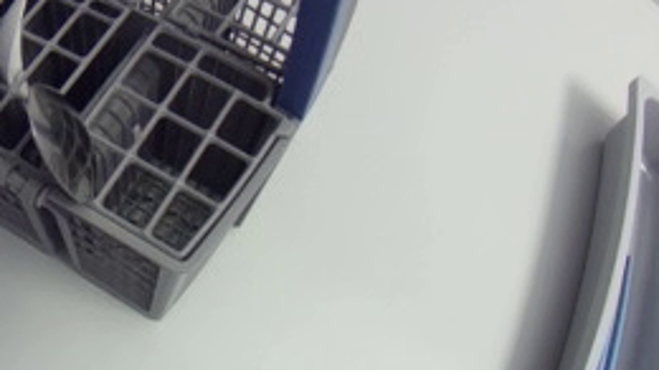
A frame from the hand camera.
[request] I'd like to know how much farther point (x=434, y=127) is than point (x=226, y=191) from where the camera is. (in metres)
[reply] Approx. 0.185 m.
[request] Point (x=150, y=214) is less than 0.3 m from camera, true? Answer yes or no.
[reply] Yes.
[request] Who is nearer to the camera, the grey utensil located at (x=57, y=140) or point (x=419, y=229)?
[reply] The grey utensil located at (x=57, y=140).
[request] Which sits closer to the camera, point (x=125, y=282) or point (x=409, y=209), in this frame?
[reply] Point (x=125, y=282).
